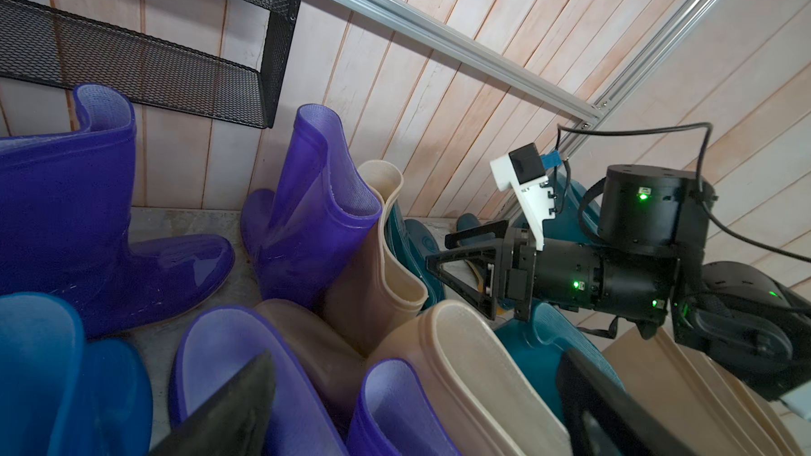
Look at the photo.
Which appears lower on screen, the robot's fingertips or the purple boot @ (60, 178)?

The robot's fingertips are lower in the 2D image.

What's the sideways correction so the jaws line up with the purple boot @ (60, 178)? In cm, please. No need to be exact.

From here, 23 centimetres to the left.

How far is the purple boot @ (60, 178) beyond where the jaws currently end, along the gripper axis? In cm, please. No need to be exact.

Close to 11 centimetres.

